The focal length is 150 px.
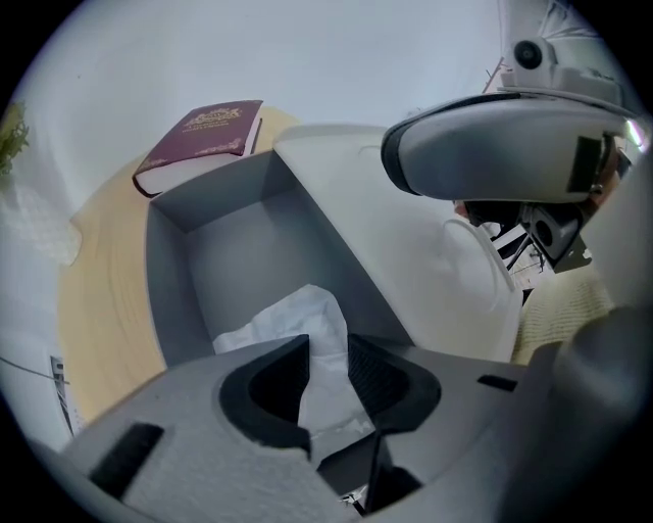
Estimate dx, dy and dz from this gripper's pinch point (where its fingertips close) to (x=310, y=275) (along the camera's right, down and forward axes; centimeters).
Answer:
(-2.1, -4.1, 2.6)

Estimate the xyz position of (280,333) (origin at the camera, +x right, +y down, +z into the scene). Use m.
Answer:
(-0.037, 0.059, 0.115)

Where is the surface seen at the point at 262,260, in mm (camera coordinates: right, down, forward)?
(-57, 0, 133)

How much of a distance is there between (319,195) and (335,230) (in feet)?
0.087

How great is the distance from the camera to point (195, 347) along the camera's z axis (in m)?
0.078

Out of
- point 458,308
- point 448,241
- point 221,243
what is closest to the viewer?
point 458,308

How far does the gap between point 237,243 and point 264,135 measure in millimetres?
238

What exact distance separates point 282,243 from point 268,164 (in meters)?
0.074

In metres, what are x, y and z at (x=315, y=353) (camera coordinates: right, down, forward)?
(-0.008, 0.072, 0.108)

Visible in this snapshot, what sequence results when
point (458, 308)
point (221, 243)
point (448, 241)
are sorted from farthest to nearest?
point (221, 243)
point (448, 241)
point (458, 308)

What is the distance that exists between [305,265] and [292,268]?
0.012 m

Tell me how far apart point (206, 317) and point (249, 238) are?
8.0 centimetres

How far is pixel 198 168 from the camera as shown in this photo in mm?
133

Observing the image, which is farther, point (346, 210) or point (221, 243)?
point (221, 243)

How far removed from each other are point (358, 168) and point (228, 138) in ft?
0.542

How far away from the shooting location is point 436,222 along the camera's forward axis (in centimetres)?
11.0

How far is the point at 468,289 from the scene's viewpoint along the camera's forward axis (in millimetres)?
90

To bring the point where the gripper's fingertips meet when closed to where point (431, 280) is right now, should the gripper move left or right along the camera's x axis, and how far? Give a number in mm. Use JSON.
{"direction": "right", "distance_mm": 58}

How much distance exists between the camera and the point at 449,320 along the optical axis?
78mm

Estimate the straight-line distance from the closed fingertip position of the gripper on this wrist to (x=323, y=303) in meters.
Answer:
0.023

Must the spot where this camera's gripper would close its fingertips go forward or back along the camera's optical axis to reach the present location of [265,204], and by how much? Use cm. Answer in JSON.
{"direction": "forward", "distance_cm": 4.4}

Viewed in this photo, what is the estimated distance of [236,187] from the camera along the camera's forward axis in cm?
12.3

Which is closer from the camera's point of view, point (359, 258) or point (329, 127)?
point (359, 258)

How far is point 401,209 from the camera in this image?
10.5cm

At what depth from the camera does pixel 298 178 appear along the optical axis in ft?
0.328

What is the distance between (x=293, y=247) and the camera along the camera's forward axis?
14.3 centimetres

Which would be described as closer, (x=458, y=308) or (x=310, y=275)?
(x=458, y=308)
